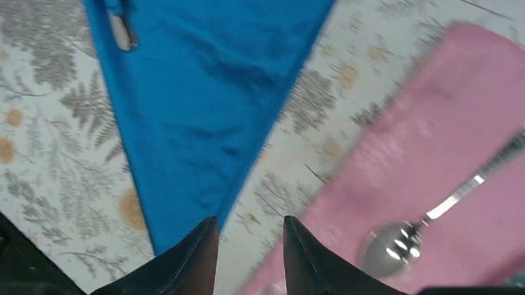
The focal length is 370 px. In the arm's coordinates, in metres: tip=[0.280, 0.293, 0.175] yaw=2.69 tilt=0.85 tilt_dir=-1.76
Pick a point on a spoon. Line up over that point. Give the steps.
Spoon: pixel (393, 247)
Going straight down, the gripper lands at: (308, 190)
Error right in the picture ~ 0.067 m
Error up in the picture ~ -0.040 m
Picture right, in the arm's axes = (cos(yaw), sin(yaw)) = (cos(2.69), sin(2.69)) = (-0.900, 0.436)
Picture up, in the arm's axes = (-sin(yaw), cos(yaw)) = (-0.436, -0.900)
Move = error right * picture right + error up * picture up = 0.067 * (-0.900, 0.436) + (-0.040) * (-0.436, -0.900) = (-0.043, 0.065) m
Target = tip + move = (0.280, 0.293) + (-0.043, 0.065) = (0.237, 0.358) m
Length of the move = sqrt((-0.043)**2 + 0.065**2) = 0.078 m
Already lined up (within 0.02 m)? 0.078 >= 0.02, so no
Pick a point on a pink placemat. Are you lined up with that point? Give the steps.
Pink placemat: pixel (478, 88)
Going straight down, the gripper lands at: (308, 190)
Error right in the picture ~ 0.121 m
Error up in the picture ~ 0.075 m
Picture right, in the arm's axes = (cos(yaw), sin(yaw)) = (cos(2.69), sin(2.69)) = (-0.900, 0.436)
Picture up, in the arm's axes = (-sin(yaw), cos(yaw)) = (-0.436, -0.900)
Move = error right * picture right + error up * picture up = 0.121 * (-0.900, 0.436) + 0.075 * (-0.436, -0.900) = (-0.142, -0.015) m
Target = tip + move = (0.280, 0.293) + (-0.142, -0.015) = (0.138, 0.278) m
Length of the move = sqrt((-0.142)**2 + (-0.015)**2) = 0.143 m
Lined up (within 0.02 m)? 0.143 >= 0.02, so no
